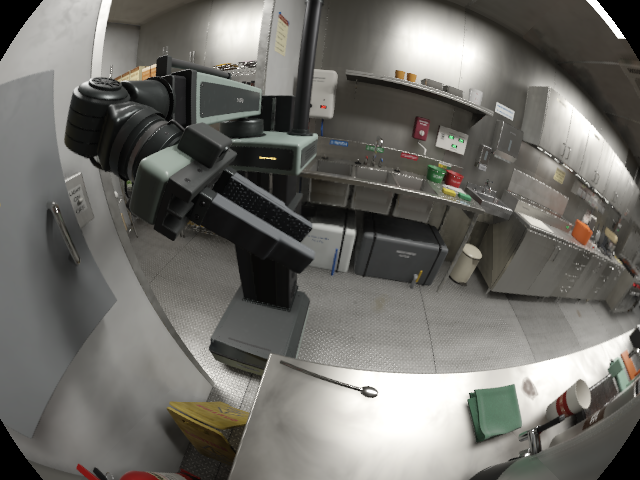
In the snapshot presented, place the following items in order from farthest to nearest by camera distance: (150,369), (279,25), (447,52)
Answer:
(447,52), (279,25), (150,369)

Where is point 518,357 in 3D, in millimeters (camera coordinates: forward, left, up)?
(1176, -1742, -1031)

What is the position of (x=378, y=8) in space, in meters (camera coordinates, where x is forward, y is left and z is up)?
(1.064, -0.489, 1.935)

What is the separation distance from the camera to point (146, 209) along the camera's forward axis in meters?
0.120

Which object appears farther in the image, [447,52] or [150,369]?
[447,52]

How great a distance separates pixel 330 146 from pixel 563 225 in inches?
110.62

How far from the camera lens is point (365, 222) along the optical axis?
6.196 feet

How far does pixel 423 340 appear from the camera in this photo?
4.636ft

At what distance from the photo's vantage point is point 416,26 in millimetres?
1098

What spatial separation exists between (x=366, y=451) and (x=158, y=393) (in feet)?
2.591

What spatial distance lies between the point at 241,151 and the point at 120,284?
1.666ft

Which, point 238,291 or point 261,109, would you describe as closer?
point 261,109

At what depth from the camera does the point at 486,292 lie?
184.1cm

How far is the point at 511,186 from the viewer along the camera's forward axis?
1595 millimetres

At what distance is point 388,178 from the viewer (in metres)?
1.741

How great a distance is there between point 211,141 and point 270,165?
440 mm

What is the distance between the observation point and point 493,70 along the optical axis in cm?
112.0

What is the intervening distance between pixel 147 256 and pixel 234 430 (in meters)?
1.878

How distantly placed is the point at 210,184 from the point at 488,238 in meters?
2.601

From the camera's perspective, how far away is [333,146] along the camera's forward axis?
183.2 cm

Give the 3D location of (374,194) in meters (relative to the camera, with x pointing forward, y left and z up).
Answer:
(1.494, -0.382, 0.319)

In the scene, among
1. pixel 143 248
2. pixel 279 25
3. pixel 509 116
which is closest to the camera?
pixel 279 25

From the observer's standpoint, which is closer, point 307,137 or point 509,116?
point 307,137
